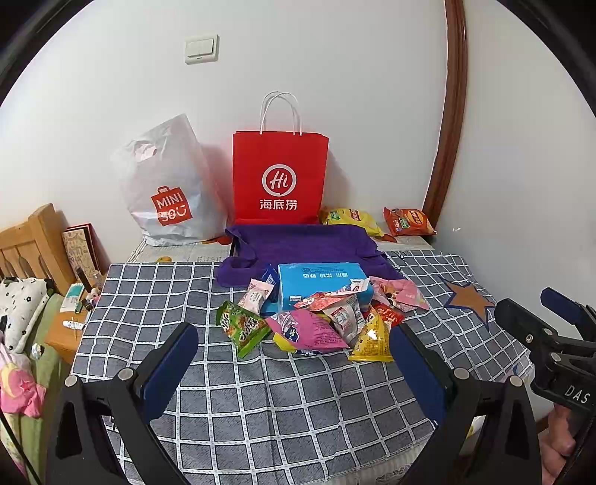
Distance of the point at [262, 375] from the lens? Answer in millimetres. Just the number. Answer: 275
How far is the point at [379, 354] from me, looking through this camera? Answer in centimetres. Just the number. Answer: 30
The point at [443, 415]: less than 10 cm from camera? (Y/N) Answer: Y
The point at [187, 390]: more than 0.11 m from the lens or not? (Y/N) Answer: Y
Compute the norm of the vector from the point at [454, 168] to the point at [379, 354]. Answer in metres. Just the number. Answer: 0.72
